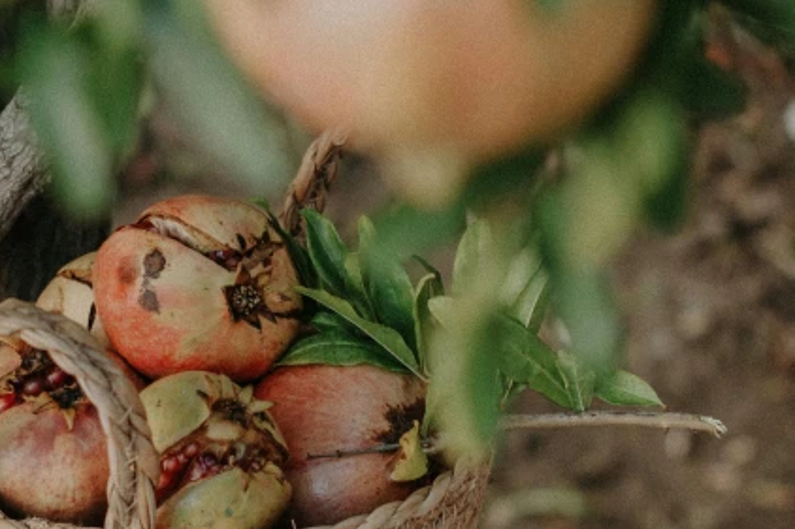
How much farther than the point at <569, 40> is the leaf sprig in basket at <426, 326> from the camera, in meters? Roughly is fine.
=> 0.51 m
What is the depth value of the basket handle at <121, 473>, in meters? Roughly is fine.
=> 0.91 m
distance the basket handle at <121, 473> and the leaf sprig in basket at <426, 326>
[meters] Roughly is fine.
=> 0.20 m
